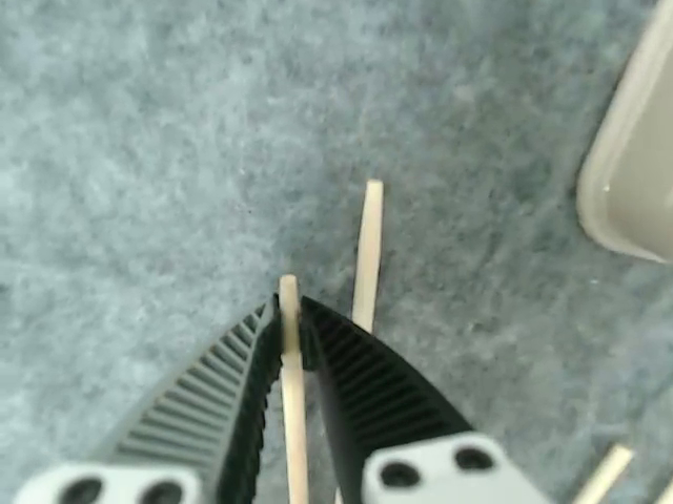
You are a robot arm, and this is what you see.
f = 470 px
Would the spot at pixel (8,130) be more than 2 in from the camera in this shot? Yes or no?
Yes

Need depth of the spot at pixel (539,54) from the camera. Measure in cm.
10.7 cm

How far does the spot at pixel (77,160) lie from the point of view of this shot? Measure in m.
0.115 m

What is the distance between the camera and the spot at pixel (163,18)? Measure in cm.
10.5 cm

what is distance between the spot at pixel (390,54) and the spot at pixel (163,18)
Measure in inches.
2.0 in

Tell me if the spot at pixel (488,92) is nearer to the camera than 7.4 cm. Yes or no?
No

